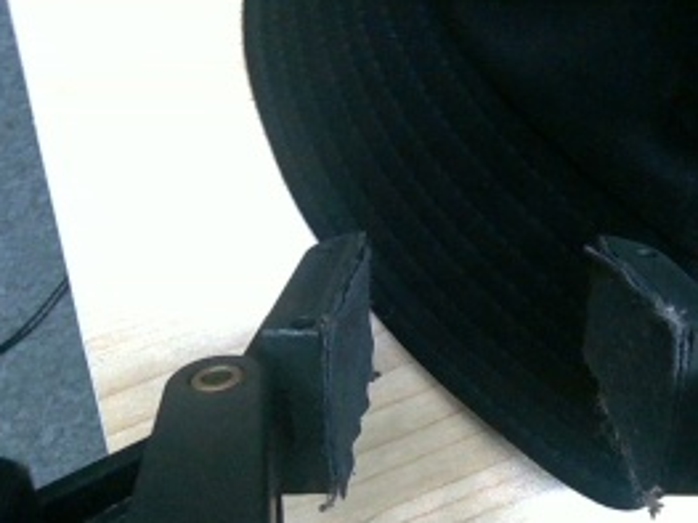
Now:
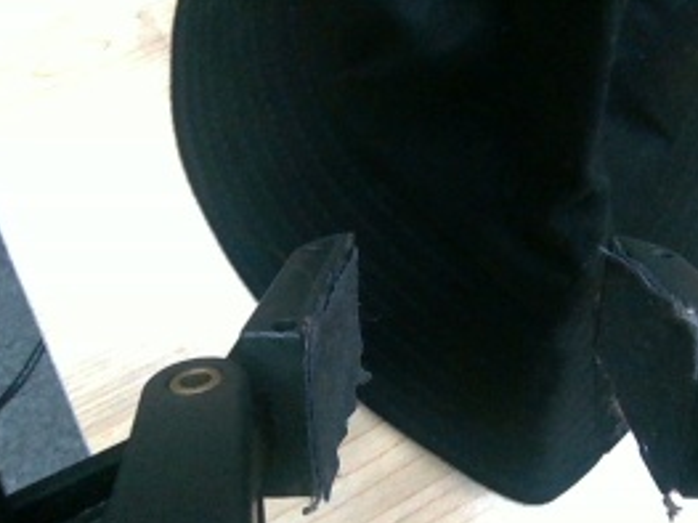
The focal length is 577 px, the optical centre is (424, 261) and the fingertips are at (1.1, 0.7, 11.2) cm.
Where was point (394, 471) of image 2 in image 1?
[443, 445]
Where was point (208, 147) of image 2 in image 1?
[283, 70]
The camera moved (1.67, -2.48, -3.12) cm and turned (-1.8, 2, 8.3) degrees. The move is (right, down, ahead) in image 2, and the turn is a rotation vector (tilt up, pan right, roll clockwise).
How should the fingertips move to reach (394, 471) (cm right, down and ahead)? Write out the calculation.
Match in image 1: (443, 445)
Lens distortion: small
Corrected for the turn = (443, 445) rotated by (1.8, -2, -8.3) degrees = (448, 422)
Shift in x = 448 − 394 = 54 px
Pixels from centre = 448 − 424 = 24 px
Depth = (focal length × move right − pixels from centre × move ahead) ÷ shift = (577 × 1.67 − 24 × (-3.12)) ÷ 54 = (963.59 − (-74.88)) ÷ 54 = 1038.47 ÷ 54 = 19.2 cm
Right of the camera = (x − centre x) × depth ÷ focal length = (394 − 424) × 19.2 ÷ 577 = -1.0 cm
Down from the camera = (y − centre y) × depth ÷ focal length = (471 − 261) × 19.2 ÷ 577 = 7.0 cm
From the fingertips = (right, down, depth) − fingertips = (-1.0, 7.0, 19.2) − (1.1, 0.7, 11.2) = (-2.1, 6.3, 8.0) cm
Is that point where the fingertips would close? no
